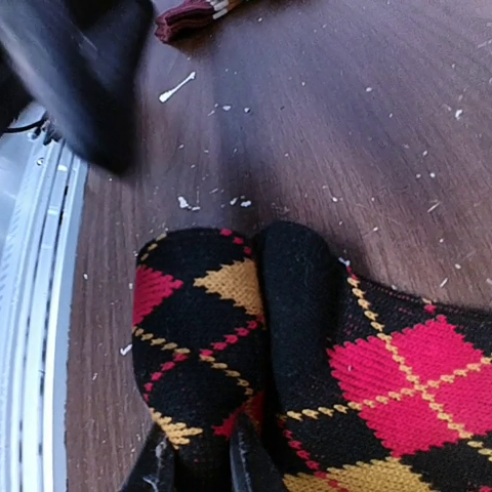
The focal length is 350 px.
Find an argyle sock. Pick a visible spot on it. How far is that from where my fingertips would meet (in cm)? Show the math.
Where the fingertips would meet: pixel (203, 431), depth ~ 9.2 cm
Argyle sock: pixel (199, 333), depth ~ 8.3 cm
Ahead = object depth - fingertip depth = 8.3 - 9.2 = -0.9 cm
Right of the fingertips ~ -0.1 cm
Down from the fingertips ~ -3.3 cm
Total distance = sqrt(ahead**2 + right**2 + down**2) = sqrt((-0.9)**2 + (-0.1)**2 + (-3.3)**2) = 3.4 cm
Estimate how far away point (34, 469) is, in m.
0.162
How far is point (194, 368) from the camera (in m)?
0.079
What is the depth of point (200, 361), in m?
0.080
